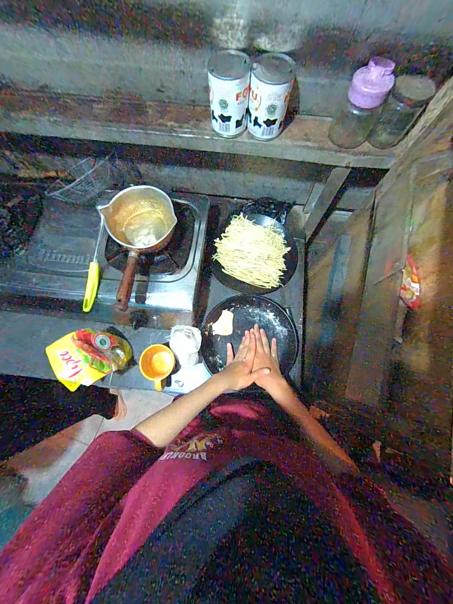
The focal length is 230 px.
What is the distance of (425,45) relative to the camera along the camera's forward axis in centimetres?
35.5

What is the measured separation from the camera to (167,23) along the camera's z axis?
38.7 cm

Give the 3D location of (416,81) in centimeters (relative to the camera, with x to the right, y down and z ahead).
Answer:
(32.0, -37.1, 38.4)

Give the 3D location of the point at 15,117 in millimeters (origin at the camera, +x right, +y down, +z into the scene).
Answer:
(-472, -413, 512)

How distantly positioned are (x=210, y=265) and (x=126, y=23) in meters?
0.489

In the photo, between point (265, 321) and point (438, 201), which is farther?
point (265, 321)

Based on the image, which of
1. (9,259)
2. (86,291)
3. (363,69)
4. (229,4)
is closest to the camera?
(229,4)

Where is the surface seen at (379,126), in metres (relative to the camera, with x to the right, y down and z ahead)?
(0.293, -0.335, 0.438)

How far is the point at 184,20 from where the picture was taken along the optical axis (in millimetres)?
377

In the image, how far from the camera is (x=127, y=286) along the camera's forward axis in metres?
0.488

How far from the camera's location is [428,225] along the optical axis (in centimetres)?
37.6

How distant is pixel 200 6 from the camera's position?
14.04 inches

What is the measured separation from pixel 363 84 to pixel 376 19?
2.88 inches

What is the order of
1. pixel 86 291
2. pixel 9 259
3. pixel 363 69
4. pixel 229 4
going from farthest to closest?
1. pixel 9 259
2. pixel 86 291
3. pixel 363 69
4. pixel 229 4

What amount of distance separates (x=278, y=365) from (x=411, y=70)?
608 mm

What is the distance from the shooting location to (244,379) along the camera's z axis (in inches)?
20.96

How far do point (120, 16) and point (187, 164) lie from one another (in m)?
0.298

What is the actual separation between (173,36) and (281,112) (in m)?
0.226

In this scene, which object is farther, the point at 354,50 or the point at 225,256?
the point at 225,256

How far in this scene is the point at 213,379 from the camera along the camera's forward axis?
53.7cm

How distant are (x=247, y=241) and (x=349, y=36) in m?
0.427

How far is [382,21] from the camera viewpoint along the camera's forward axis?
0.347 metres
